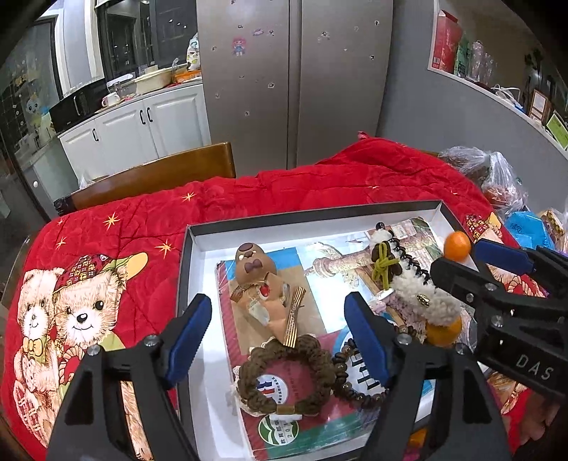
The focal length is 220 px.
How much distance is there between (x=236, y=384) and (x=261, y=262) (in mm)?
96

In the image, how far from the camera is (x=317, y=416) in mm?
118

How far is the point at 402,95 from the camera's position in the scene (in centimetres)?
79.2

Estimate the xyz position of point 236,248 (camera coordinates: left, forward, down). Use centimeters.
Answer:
(4.2, 21.6, 1.1)

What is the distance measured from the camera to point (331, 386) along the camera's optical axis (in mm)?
124

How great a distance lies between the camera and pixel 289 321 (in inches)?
5.94

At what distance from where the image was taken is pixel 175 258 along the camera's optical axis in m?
0.218

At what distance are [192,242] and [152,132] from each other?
4.789 feet

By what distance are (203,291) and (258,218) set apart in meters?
0.086

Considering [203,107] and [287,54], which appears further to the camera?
[203,107]

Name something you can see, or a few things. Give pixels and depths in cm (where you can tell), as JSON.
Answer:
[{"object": "brown braided ring", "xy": [288, 379]}, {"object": "brown doll-shaped packet", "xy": [261, 287], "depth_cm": 14.6}, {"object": "blurred orange", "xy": [457, 245]}, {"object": "fridge", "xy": [295, 78], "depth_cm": 79.7}, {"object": "shallow box tray", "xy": [312, 213], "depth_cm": 21.4}, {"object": "white fluffy hair clip", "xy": [412, 284], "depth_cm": 15.0}]

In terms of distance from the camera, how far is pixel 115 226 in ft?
0.811

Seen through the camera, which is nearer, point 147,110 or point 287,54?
point 287,54

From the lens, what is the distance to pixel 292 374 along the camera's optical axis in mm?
142

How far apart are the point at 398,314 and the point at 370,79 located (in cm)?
112.4

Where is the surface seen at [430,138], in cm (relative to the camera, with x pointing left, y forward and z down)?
(-67.5, 72.4, -43.9)

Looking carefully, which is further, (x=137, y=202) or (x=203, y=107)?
(x=203, y=107)

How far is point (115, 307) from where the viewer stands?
0.175 meters
